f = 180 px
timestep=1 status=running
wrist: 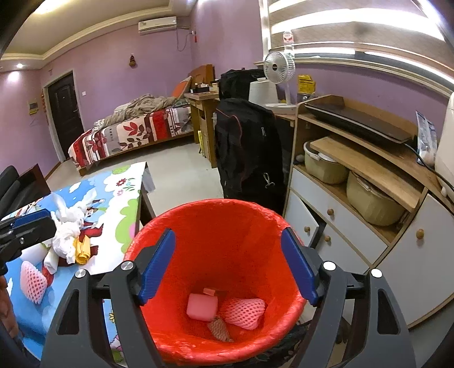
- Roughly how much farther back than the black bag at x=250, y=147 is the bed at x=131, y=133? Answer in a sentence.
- Compared with the black bag at x=250, y=147, the bed at x=131, y=133 is farther from the lens by 1265mm.
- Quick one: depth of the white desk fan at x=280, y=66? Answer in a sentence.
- Measured from the camera, the white desk fan at x=280, y=66 is 601mm away.
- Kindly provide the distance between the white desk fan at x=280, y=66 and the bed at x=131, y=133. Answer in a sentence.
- In the real scene, the white desk fan at x=280, y=66 and the bed at x=131, y=133 are separated by 2023mm, point to point.
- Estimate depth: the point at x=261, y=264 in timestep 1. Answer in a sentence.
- As far as I can tell, the point at x=261, y=264 in timestep 1 is 309mm from the camera.
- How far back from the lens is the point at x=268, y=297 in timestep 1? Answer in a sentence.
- The distance between the lens and the point at x=268, y=297 in timestep 1 is 301mm.
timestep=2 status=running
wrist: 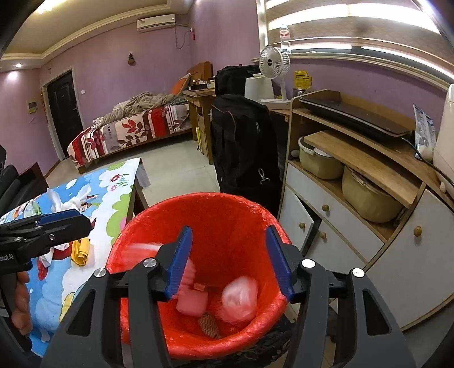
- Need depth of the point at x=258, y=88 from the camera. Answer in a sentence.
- From the lens, the point at x=258, y=88 is about 774mm away.
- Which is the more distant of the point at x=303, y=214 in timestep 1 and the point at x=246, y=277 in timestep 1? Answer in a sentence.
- Between the point at x=303, y=214 in timestep 1 and the point at x=246, y=277 in timestep 1, the more distant from the lens is the point at x=303, y=214 in timestep 1.
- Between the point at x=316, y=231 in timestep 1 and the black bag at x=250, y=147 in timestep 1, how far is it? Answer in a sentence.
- The segment joining the black bag at x=250, y=147 in timestep 1 and the point at x=316, y=231 in timestep 1 has a length of 416mm.
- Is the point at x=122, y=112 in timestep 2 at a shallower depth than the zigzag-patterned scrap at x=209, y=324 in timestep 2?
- No
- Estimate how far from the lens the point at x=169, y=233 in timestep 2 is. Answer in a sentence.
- The distance from the camera to the point at x=169, y=233 in timestep 2 is 311mm.
